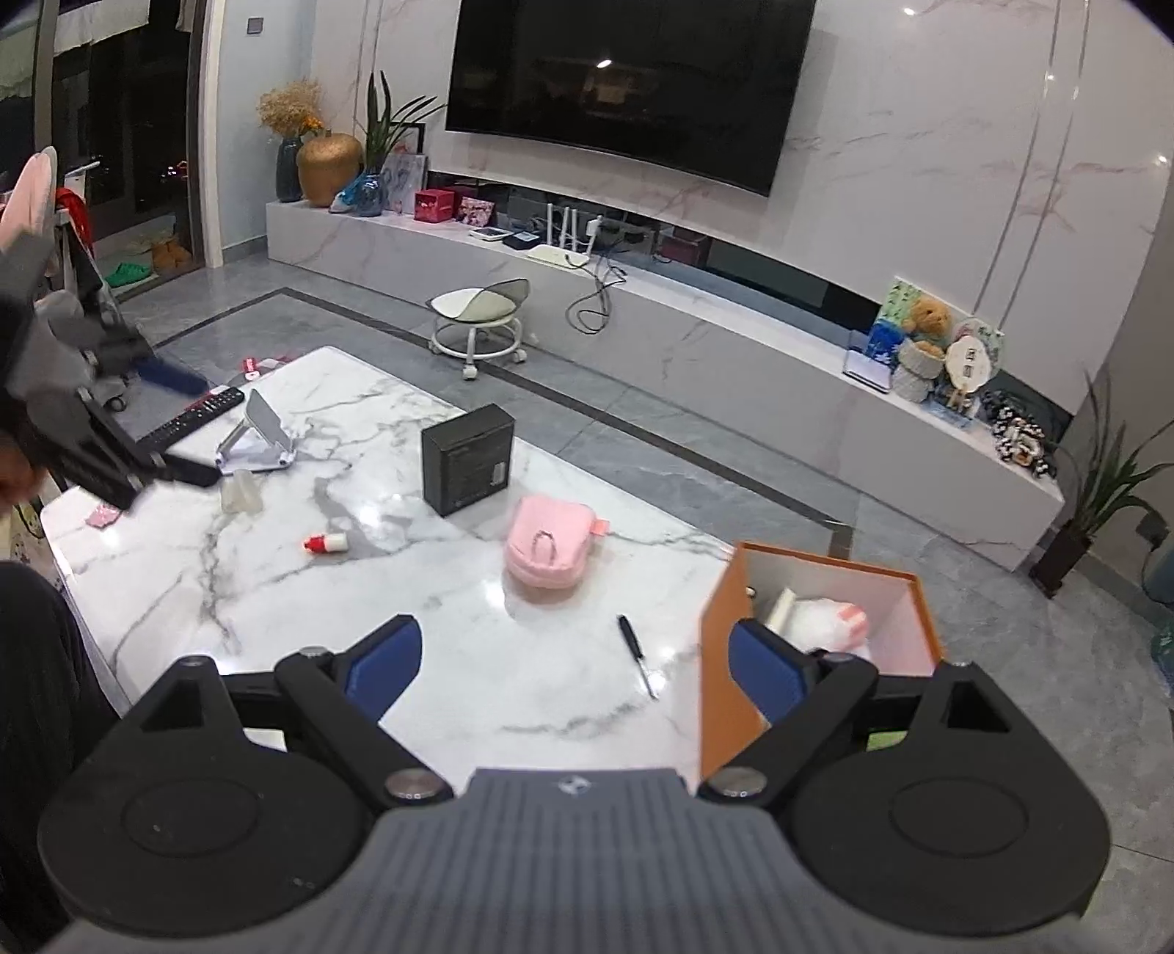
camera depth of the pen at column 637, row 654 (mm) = 512
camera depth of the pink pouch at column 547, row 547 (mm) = 527
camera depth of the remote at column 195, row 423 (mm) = 661
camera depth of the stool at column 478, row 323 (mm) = 1552
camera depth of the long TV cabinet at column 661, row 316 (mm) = 1551
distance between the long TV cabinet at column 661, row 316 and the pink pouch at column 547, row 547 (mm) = 1206
